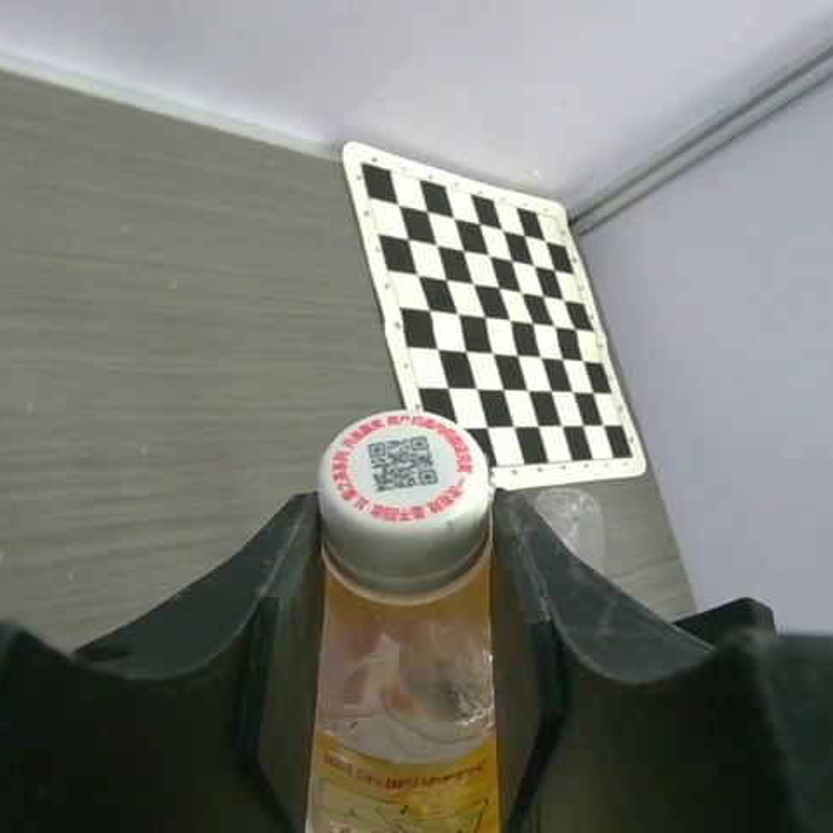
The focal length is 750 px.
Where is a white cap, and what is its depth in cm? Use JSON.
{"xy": [405, 469], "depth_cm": 12.9}
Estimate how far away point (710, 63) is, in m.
0.72
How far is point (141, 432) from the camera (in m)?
0.47
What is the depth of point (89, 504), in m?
0.43
